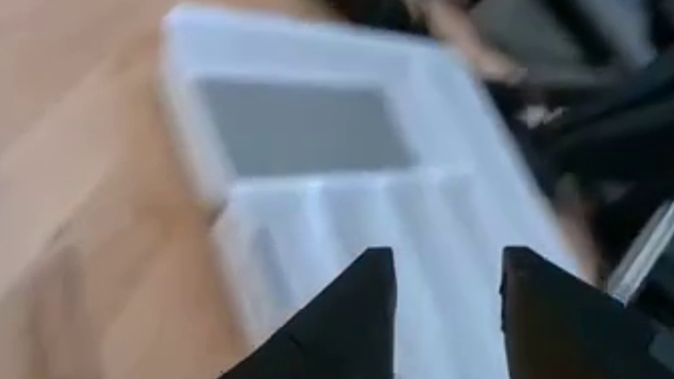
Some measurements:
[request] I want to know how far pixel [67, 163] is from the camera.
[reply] 0.359 m.
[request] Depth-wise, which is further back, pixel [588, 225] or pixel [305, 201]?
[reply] Pixel [588, 225].
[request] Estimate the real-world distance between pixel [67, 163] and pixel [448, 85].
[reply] 0.323 m.
